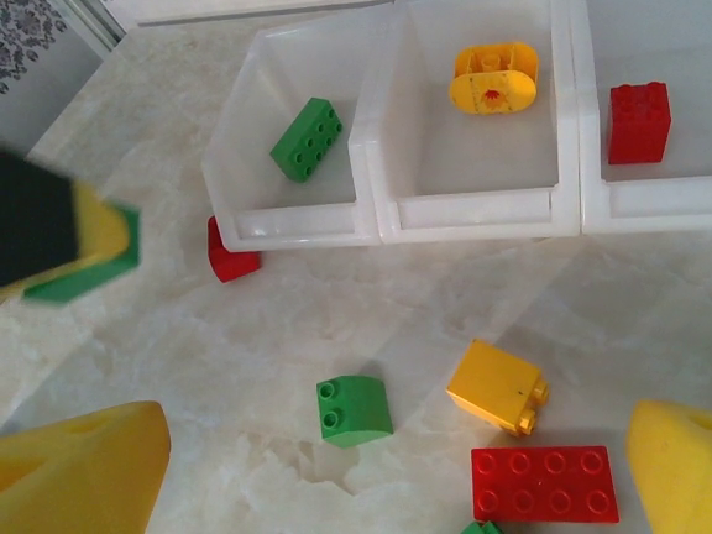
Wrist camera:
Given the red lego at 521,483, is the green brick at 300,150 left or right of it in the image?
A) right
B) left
B)

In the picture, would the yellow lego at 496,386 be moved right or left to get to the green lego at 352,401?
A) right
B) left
B)

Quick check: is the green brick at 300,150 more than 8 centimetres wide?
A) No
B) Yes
A)

